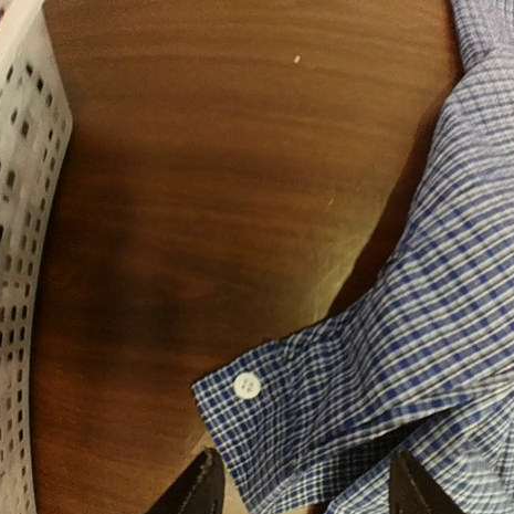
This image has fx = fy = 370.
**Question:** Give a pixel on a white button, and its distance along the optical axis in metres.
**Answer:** x=247, y=386, 0.164 m

